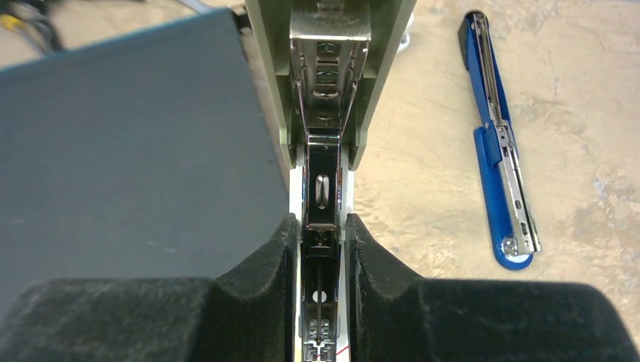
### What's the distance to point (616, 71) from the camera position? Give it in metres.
0.383

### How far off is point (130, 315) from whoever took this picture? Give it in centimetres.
3.2

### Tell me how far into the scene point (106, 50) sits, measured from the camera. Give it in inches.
13.5

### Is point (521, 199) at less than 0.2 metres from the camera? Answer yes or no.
no

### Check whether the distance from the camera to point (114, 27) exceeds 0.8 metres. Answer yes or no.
no

